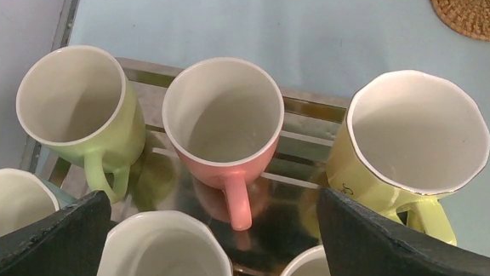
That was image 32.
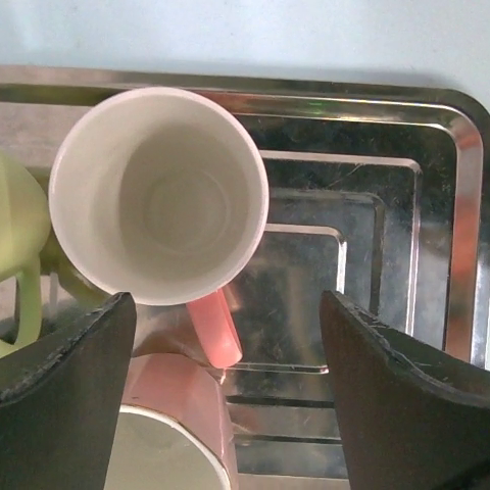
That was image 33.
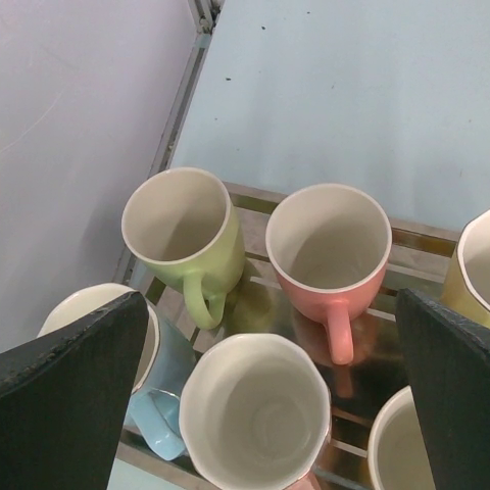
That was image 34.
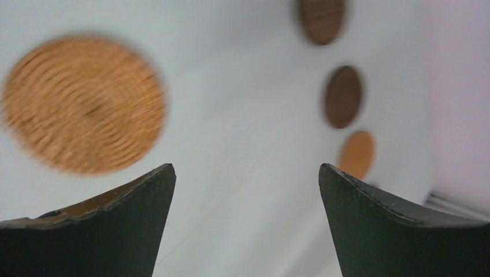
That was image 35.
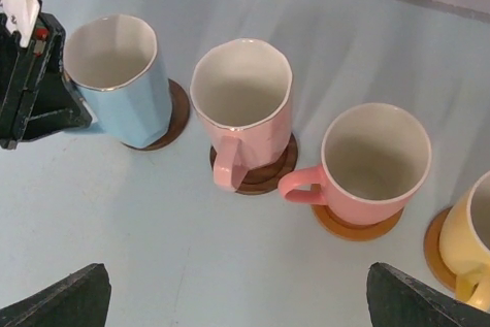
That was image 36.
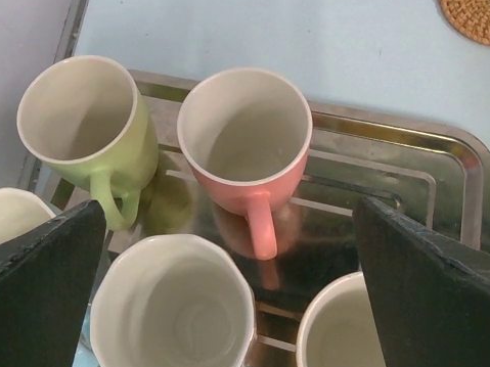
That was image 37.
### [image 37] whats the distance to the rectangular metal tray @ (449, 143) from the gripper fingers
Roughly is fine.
roughly 27 centimeters

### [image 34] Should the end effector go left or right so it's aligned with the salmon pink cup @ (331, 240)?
Easy: right.

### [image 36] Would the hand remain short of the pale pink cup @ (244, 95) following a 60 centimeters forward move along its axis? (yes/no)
No.

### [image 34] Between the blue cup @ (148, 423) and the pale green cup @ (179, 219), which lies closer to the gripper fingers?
I'd say the blue cup.

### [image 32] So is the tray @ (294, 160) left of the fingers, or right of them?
Confirmed: right.

